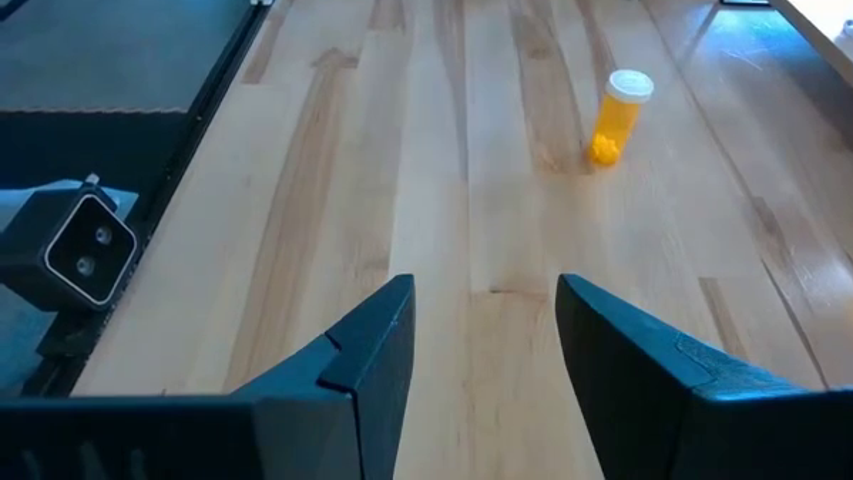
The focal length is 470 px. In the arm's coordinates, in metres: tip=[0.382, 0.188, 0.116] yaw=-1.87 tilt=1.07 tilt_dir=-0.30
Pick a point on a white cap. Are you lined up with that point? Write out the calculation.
White cap: at (631, 84)
Going straight down, the gripper lands at: (480, 451)
Error right in the picture ≈ 0.096 m
Error up in the picture ≈ 0.189 m
Picture right, in the arm's axes = (cos(yaw), sin(yaw)) = (cos(-1.87), sin(-1.87)) = (-0.295, -0.956)
Picture up, in the arm's axes = (-sin(yaw), cos(yaw)) = (0.956, -0.295)
Move = error right × picture right + error up × picture up = 0.096 × (-0.295, -0.956) + 0.189 × (0.956, -0.295) = (0.152, -0.148) m
New position = tip + move = (0.382, 0.188) + (0.152, -0.148) = (0.534, 0.040) m
Length of the move = √(0.152² + (-0.148)²) = 0.212 m
Lined up (within 0.02 m)? 0.212 ≥ 0.02, so no
